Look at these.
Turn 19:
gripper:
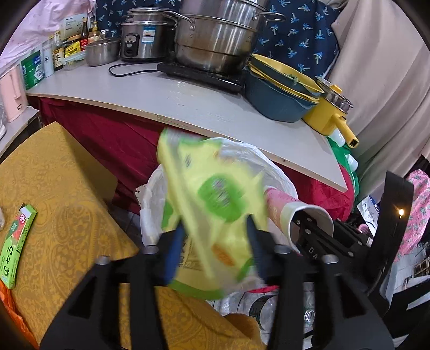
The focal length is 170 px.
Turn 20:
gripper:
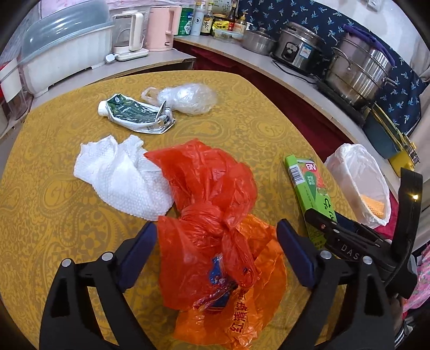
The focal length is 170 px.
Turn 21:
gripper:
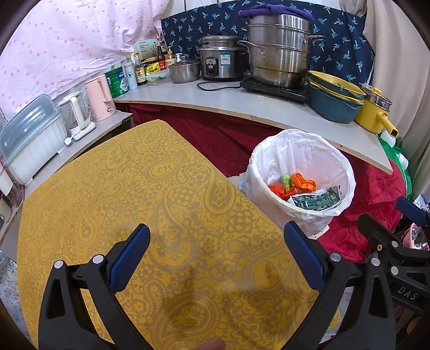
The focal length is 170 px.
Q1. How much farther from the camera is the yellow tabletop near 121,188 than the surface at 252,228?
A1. Roughly 7.2cm

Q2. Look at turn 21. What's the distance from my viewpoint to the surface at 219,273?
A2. Roughly 20.1cm

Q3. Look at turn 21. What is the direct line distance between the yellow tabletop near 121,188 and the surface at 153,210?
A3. Roughly 10.8cm

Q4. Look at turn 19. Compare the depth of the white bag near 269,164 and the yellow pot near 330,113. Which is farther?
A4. The yellow pot

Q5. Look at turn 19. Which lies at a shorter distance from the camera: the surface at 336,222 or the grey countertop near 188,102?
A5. The surface at 336,222

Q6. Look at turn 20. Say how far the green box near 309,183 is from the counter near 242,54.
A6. Roughly 64.7cm

